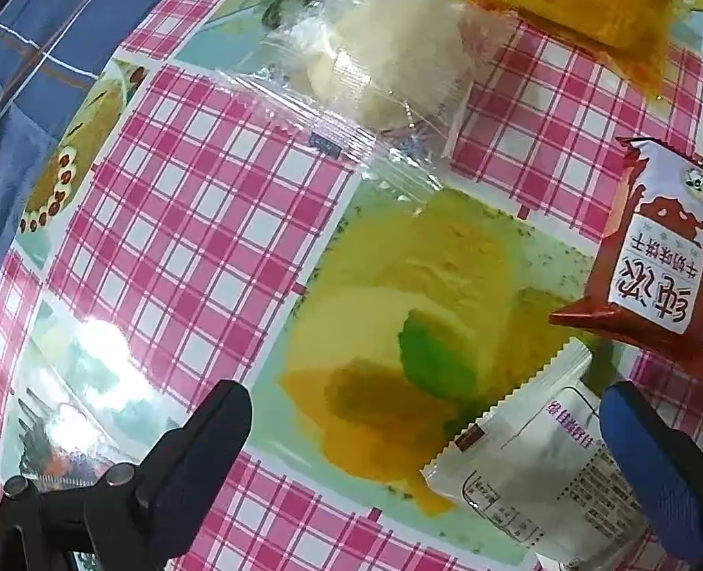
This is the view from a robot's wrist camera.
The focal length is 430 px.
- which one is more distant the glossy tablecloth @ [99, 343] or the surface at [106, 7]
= surface at [106, 7]
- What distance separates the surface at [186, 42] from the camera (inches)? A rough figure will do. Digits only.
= 7
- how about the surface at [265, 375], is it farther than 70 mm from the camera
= Yes
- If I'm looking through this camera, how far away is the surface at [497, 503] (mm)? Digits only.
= 107
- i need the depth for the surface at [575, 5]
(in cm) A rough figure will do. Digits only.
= 12
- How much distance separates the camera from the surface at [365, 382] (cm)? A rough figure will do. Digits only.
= 14
